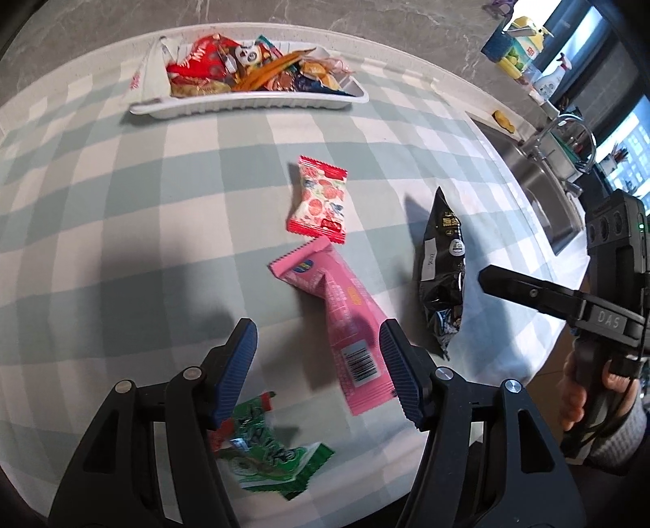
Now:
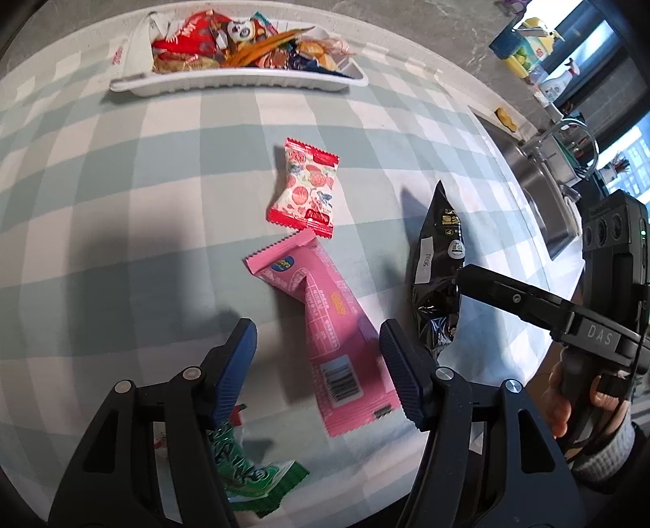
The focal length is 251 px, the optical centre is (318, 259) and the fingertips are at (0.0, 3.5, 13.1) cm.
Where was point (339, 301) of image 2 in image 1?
[355, 294]
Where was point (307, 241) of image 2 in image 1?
[323, 247]
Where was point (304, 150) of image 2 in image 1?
[315, 166]
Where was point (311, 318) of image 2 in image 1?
[331, 309]
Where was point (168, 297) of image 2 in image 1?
[201, 300]
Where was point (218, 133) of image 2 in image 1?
[236, 153]
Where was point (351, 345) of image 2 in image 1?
[367, 331]
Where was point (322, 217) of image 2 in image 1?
[335, 225]
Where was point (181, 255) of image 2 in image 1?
[211, 262]
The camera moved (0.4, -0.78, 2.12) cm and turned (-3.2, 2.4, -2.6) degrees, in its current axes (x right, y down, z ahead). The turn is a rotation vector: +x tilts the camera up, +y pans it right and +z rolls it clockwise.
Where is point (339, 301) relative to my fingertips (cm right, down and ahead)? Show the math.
In image 1: (355, 294)
Lens distortion: small
Corrected for the turn = (355, 294) rotated by (3.2, -2.4, 2.6) degrees = (343, 281)
Disparity in y = 281 - 301 = -20 px
Pixels from centre = 281 - 259 = 22 px
Depth = (focal length * move down - pixels from centre * move ahead) / disparity = (251 * (-0.78) - 22 * 2.12) / (-20) = (-195.78 - 46.64) / (-20) = -242.42 / (-20) = 12.1 cm
Right of the camera = (x - centre x) * depth / focal length = (339 - 318) * 12.1 / 251 = 1.0 cm
Down from the camera = (y - centre y) * depth / focal length = (301 - 259) * 12.1 / 251 = 2.0 cm
Offset = (right, down, depth) - fingertips = (1.0, 2.0, 12.1) - (0.0, 3.5, 13.1) = (1.0, -1.5, -1.0) cm
Between the fingers? maybe
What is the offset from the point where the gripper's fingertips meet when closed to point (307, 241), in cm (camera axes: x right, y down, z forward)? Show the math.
In image 1: (323, 247)
Lens distortion: small
Corrected for the turn = (323, 247) rotated by (3.2, -2.4, 2.6) degrees = (313, 233)
Disparity in y = 233 - 241 = -8 px, too small to triangulate
Depth by eye ~ 16.5 cm
Right of the camera = (x - centre x) * depth / focal length = (307 - 318) * 16.5 / 251 = -0.7 cm
Down from the camera = (y - centre y) * depth / focal length = (241 - 259) * 16.5 / 251 = -1.2 cm
Offset = (right, down, depth) - fingertips = (-0.7, -1.2, 16.5) - (0.0, 3.5, 13.1) = (-0.7, -4.7, 3.4) cm
Between the fingers? no
